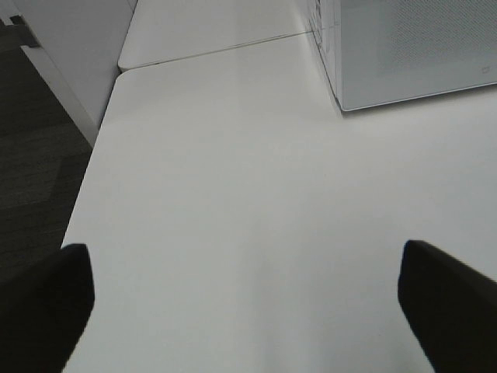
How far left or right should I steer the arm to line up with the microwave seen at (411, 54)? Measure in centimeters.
20.3 centimeters right or so.
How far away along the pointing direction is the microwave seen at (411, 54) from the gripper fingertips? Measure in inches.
Estimated 14.8 inches.
